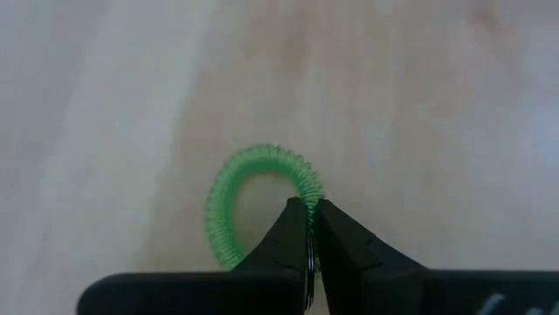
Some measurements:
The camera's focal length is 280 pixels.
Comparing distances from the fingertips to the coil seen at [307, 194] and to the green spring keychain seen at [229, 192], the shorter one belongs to the coil.
